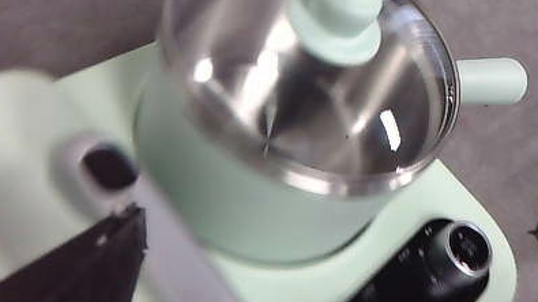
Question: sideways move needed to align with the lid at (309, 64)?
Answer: Left 18mm.

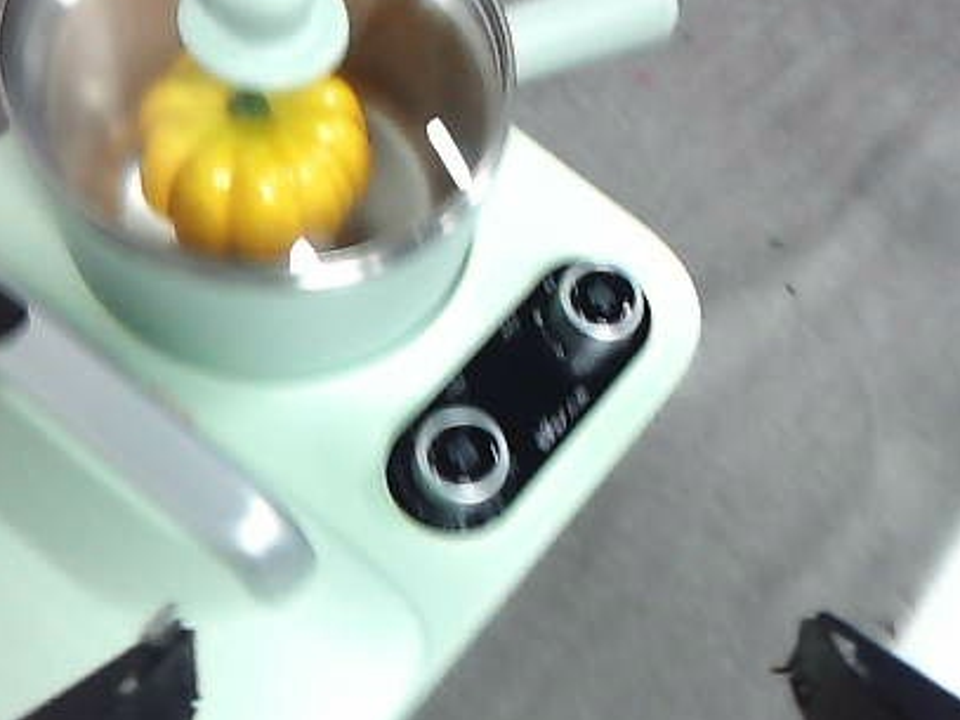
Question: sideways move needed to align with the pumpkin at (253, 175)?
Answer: Left 83mm.

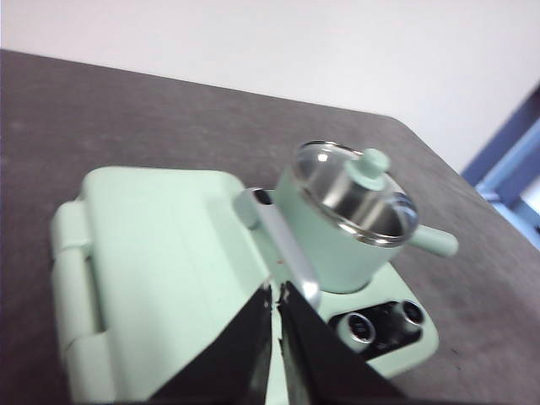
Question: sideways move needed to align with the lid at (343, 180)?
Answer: Right 71mm.

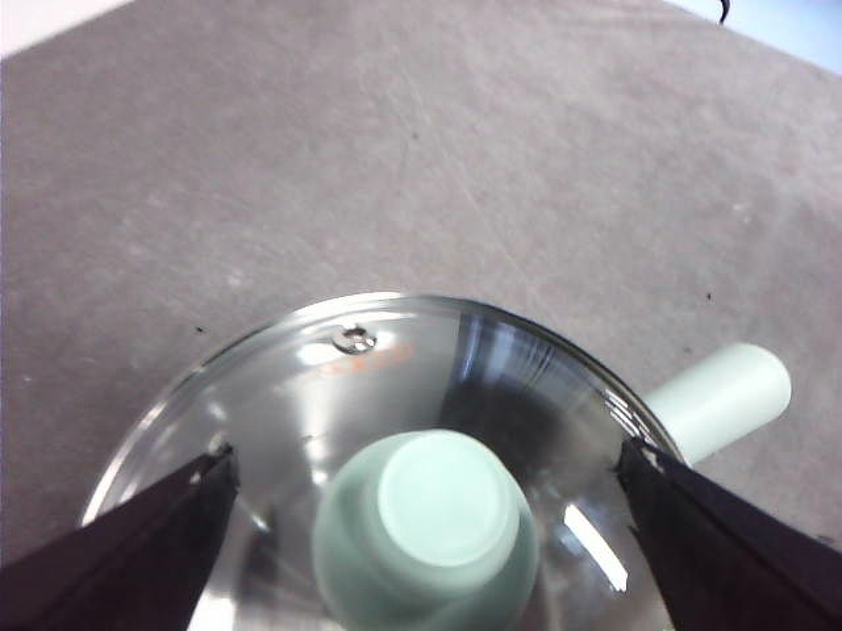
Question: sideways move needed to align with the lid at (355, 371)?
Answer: Left 23mm.

